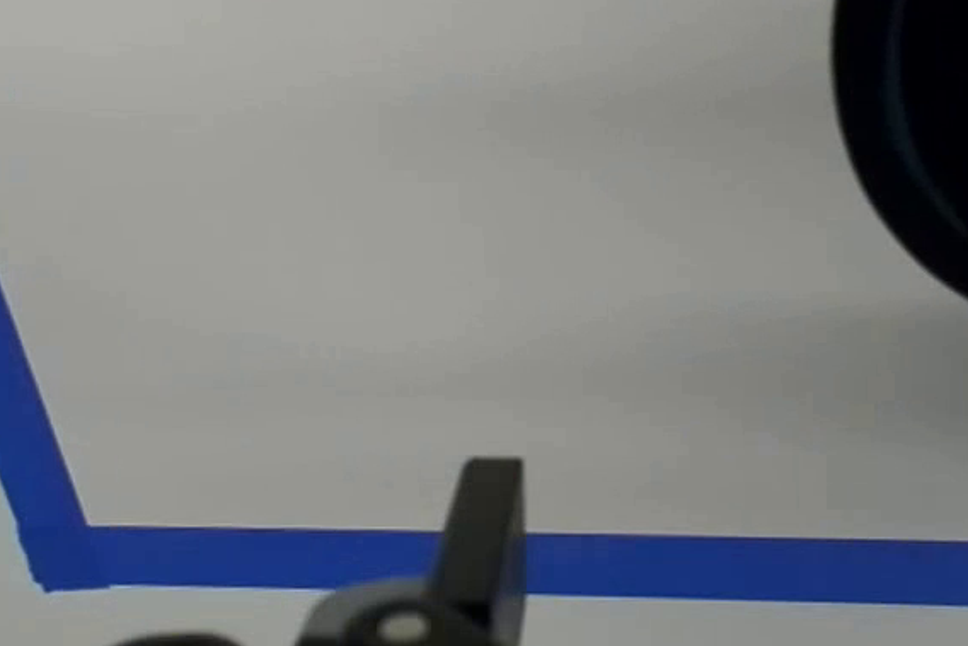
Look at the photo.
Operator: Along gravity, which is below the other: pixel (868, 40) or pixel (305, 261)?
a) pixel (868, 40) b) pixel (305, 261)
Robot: b
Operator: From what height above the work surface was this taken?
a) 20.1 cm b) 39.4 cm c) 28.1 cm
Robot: c
